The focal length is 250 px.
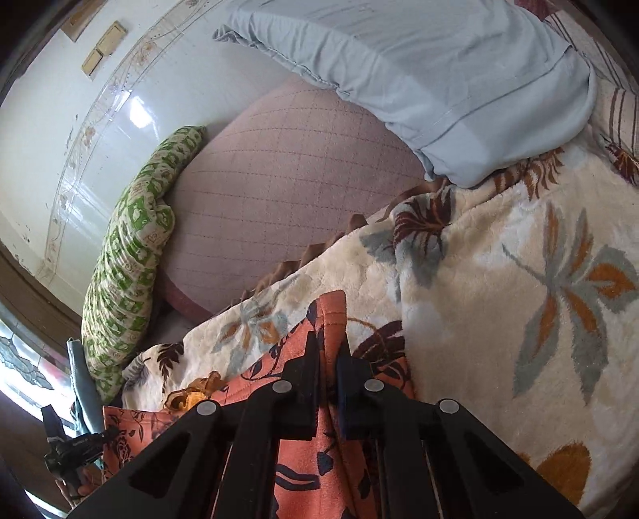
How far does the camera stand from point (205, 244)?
1.161ft

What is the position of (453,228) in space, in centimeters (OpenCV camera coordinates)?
(11.7, -4.2, 20.0)

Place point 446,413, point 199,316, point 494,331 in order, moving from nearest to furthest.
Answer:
point 446,413
point 494,331
point 199,316

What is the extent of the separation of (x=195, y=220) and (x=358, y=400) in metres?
0.364

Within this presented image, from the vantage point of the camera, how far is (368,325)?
0.710ft

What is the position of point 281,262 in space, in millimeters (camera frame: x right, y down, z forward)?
(-63, -18, 358)

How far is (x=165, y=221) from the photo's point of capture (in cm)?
30.7

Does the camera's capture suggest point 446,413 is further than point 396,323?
No

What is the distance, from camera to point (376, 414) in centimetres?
7.1

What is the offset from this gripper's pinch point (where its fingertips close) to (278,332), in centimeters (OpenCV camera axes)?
(-5.3, 3.1, 14.6)

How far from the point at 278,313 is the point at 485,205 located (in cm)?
25.3

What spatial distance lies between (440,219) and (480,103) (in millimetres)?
124

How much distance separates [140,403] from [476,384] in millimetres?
585

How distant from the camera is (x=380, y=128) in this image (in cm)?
26.7

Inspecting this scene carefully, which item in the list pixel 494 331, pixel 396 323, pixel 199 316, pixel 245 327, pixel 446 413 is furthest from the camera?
pixel 199 316

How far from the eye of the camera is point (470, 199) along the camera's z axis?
0.206 metres

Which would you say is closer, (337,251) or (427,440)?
(427,440)

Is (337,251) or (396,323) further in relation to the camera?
(337,251)

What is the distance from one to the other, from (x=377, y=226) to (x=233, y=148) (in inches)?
9.62

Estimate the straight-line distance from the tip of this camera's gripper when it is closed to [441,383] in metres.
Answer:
0.095

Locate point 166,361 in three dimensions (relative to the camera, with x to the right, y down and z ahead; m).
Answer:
(-0.275, 0.152, 0.348)

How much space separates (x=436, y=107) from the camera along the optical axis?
0.146 meters

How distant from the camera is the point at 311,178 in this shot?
30.5 centimetres

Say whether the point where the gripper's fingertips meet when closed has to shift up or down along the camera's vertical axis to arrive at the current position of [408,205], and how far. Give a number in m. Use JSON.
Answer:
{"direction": "up", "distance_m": 0.109}

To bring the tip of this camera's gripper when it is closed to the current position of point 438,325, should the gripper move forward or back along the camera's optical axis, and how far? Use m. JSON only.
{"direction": "forward", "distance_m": 0.044}

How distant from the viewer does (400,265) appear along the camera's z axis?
0.657 ft

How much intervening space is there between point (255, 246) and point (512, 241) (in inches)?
12.71
